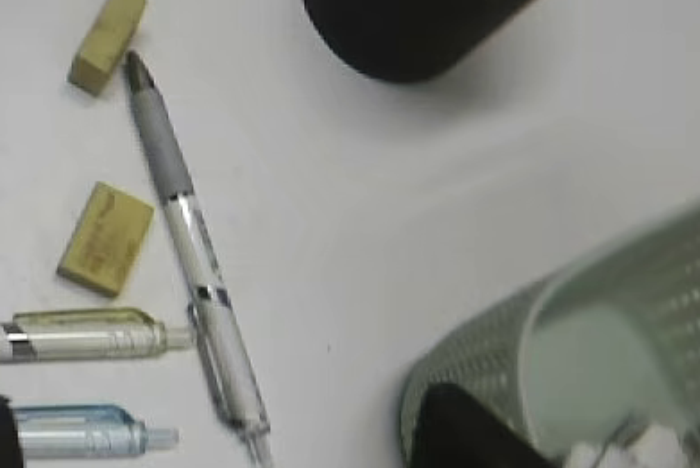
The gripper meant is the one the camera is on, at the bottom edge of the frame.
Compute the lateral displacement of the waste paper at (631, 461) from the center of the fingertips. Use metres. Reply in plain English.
The lateral move that lines the hand up with the waste paper at (631, 461) is 0.146 m right.
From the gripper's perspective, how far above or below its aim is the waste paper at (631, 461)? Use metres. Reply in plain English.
The tool-frame vertical offset from the gripper line to the waste paper at (631, 461) comes out to 0.115 m down.
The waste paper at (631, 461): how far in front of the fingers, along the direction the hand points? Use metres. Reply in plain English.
The gripper's remaining advance to be level with the waste paper at (631, 461) is 0.152 m.
